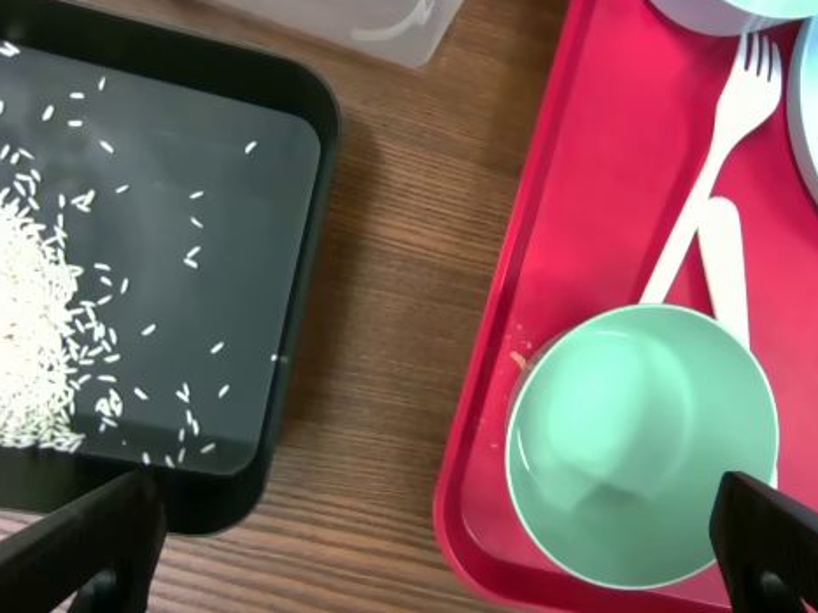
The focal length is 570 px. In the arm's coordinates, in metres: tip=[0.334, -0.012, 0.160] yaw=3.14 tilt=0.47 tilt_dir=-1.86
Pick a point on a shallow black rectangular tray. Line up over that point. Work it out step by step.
Shallow black rectangular tray: at (27, 480)
Going straight down, the gripper lands at: (387, 369)
Gap right in the picture: about -0.145 m
Gap up in the picture: about -0.041 m
Picture right, in the arm's axes = (cos(yaw), sin(yaw)) = (cos(3.14), sin(3.14)) = (-1.000, 0.002)
Picture up, in the arm's axes = (-sin(yaw), cos(yaw)) = (-0.002, -1.000)
Move = gap right * picture right + gap up * picture up = -0.145 * (-1.000, 0.002) + (-0.041) * (-0.002, -1.000) = (0.145, 0.041) m
Goal = tip + move = (0.334, -0.012) + (0.145, 0.041) = (0.479, 0.029) m
Length of the move = sqrt(0.145^2 + 0.041^2) = 0.151 m
Lined up to begin with (within 0.02 m)? 0.151 >= 0.02, so no
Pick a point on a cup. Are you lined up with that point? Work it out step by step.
Cup: at (645, 405)
Going straight down, the gripper lands at: (387, 369)
Gap right in the picture: about 0.125 m
Gap up in the picture: about -0.018 m
Picture right, in the arm's axes = (cos(yaw), sin(yaw)) = (cos(3.14), sin(3.14)) = (-1.000, 0.002)
Picture up, in the arm's axes = (-sin(yaw), cos(yaw)) = (-0.002, -1.000)
Move = gap right * picture right + gap up * picture up = 0.125 * (-1.000, 0.002) + (-0.018) * (-0.002, -1.000) = (-0.125, 0.018) m
Goal = tip + move = (0.334, -0.012) + (-0.125, 0.018) = (0.209, 0.006) m
Length of the move = sqrt((-0.125)^2 + 0.018^2) = 0.126 m
Lined up (within 0.02 m)? 0.126 >= 0.02, so no
